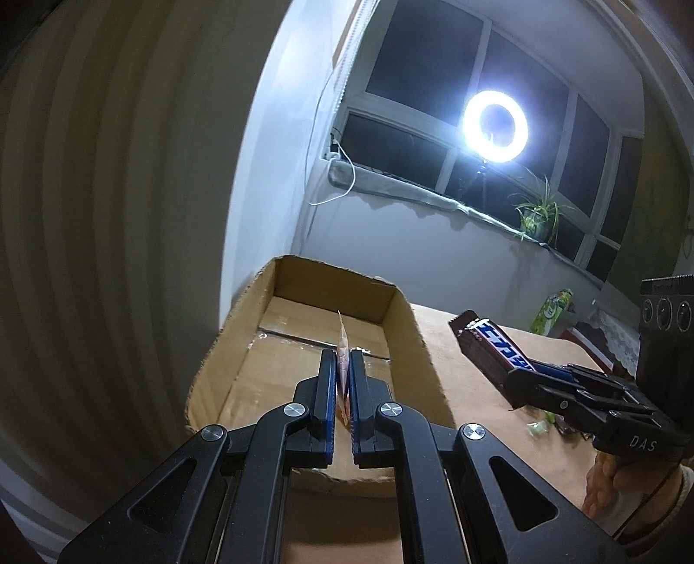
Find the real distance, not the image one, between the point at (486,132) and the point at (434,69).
It comes to 86.2 centimetres.

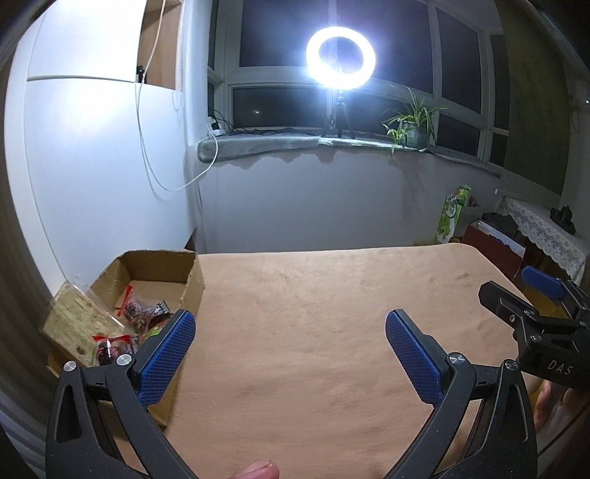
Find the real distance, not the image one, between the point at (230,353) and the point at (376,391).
It comes to 18.2 centimetres.

